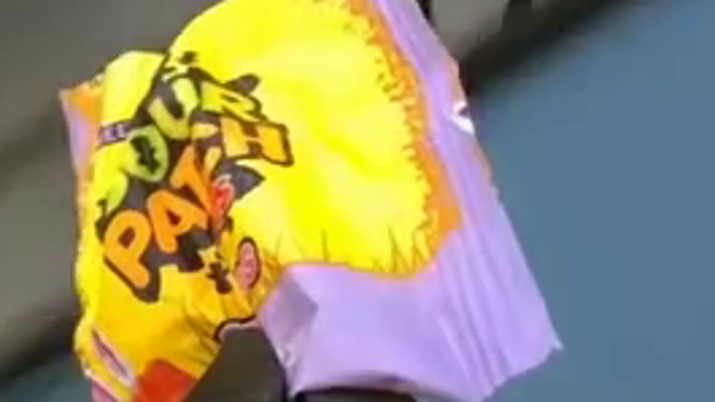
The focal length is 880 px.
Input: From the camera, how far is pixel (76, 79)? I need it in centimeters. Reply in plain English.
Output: Pixel (76, 79) lies at roughly 182.1 centimetres from the camera.
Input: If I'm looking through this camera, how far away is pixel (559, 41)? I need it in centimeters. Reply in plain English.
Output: In this image, the depth of pixel (559, 41) is roughly 43.1 centimetres.
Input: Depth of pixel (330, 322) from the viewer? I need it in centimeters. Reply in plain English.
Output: Seen from the camera, pixel (330, 322) lies at a depth of 9.5 centimetres.
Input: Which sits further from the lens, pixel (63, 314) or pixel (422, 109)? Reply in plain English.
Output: Of pixel (422, 109) and pixel (63, 314), the one sitting further away is pixel (63, 314).
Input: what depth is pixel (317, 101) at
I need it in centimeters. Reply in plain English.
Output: The camera depth at pixel (317, 101) is 11.3 centimetres.
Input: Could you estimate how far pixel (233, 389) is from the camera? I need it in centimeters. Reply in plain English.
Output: From the viewpoint of this photo, pixel (233, 389) is 8.3 centimetres away.
